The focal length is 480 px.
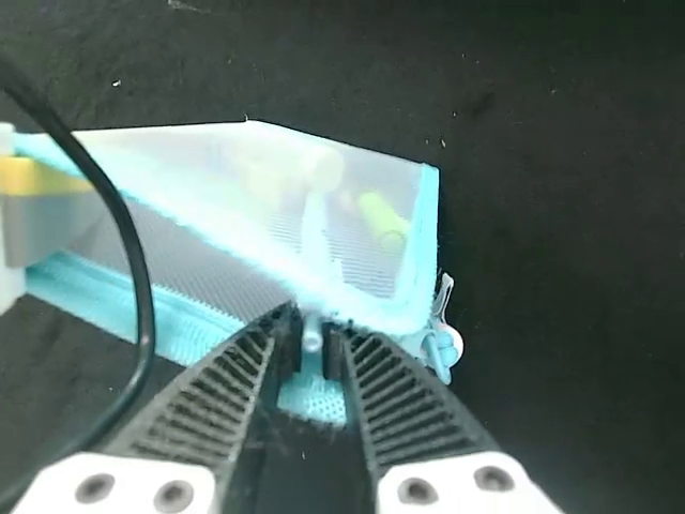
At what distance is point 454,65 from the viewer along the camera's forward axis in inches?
11.84

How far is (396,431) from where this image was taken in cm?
9.3

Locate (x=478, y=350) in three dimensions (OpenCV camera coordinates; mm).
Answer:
(74, 54, 282)

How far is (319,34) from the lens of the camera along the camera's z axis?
0.317 m

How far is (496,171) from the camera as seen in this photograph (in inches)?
11.38

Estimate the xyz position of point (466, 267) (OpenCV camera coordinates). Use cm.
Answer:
(6.8, 0.6, 28.8)

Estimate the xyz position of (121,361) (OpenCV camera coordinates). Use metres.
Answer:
(-0.147, 0.066, 0.308)

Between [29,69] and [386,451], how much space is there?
1.252 ft

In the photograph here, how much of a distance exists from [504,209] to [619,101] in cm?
9.6

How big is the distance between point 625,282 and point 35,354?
369 millimetres

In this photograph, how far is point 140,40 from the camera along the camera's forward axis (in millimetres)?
333

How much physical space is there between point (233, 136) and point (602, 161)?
227 millimetres

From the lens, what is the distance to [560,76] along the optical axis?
29.3cm

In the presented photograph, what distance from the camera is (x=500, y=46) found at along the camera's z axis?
0.299 m

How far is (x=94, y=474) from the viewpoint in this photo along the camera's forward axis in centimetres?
7.7

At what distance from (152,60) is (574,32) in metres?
0.275

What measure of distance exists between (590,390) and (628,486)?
53mm

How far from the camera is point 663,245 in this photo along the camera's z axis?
0.280 metres
